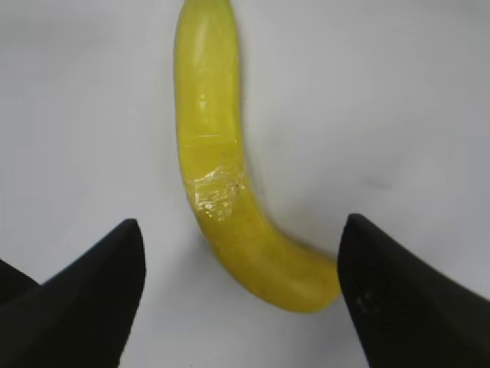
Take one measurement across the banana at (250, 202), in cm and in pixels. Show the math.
Actual size ≈ 15.4 cm
Endpoints: (178, 25), (294, 310)
Size in the image = √((294 - 178)² + (310 - 25)²) = 308 px
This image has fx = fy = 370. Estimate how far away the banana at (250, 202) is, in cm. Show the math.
Depth = focal length · actual size / size in the image = 370 · 15.4 / 308 = 18.5 cm
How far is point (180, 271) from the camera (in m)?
0.22
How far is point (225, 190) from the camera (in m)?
0.19
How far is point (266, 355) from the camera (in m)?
0.23
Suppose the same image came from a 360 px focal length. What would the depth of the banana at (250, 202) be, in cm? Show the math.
Depth = focal length · actual size / size in the image = 360 · 15.4 / 308 = 18.0 cm
